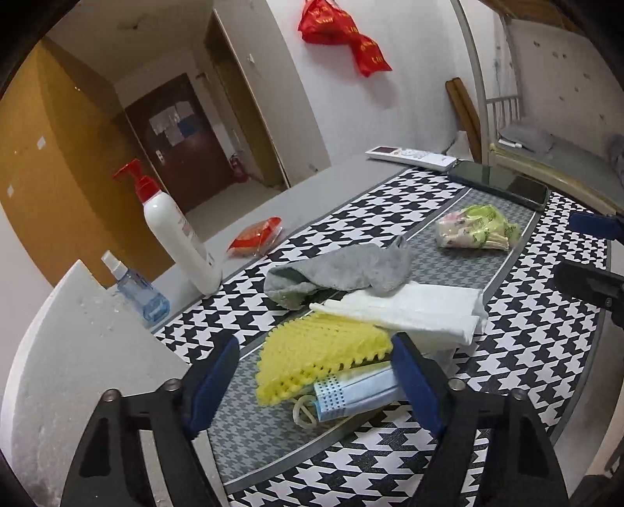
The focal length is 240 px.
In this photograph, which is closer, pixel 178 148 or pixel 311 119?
pixel 311 119

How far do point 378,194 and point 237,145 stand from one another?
127.04 inches

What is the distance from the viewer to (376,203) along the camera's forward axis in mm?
328

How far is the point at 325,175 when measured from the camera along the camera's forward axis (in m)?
0.459

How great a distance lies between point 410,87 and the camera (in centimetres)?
122.8

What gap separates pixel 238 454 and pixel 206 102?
3.921 m

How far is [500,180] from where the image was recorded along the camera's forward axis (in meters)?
0.257

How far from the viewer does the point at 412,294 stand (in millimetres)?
168

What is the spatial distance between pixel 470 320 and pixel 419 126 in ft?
6.116

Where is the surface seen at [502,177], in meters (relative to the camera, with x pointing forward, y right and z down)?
(0.261, 0.288, -0.144)

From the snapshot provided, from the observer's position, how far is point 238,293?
28.2 centimetres

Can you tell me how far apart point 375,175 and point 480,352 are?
0.345 m

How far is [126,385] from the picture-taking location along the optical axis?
0.381 ft

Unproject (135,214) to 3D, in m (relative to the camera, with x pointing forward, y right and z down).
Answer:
(1.439, -1.370, -0.440)

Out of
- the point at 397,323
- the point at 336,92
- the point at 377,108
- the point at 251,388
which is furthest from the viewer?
the point at 377,108

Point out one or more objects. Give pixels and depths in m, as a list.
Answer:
- blue face mask (351, 394): 0.101 m
- white folded cloth (421, 312): 0.142 m
- pump bottle (175, 242): 0.241 m
- red packet (256, 236): 0.319 m
- grey sock (343, 268): 0.228 m
- small spray bottle (136, 288): 0.268 m

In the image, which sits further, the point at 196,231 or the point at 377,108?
the point at 196,231

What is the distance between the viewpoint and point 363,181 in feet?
1.275
